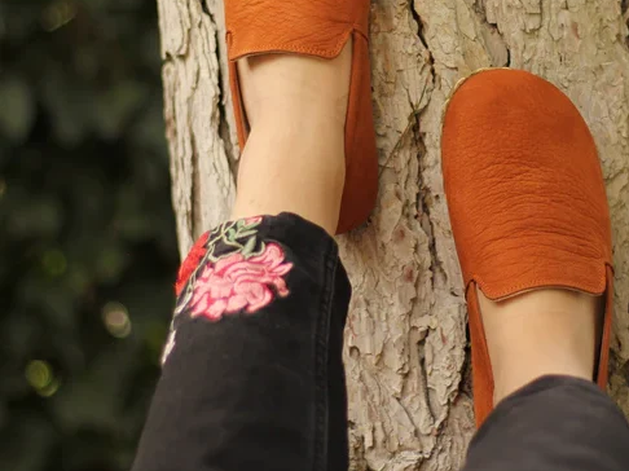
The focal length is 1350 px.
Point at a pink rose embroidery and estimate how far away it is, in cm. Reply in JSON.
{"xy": [240, 284], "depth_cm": 67.5}
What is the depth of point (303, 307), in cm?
67.9
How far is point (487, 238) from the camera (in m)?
0.776
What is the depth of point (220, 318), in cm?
66.4
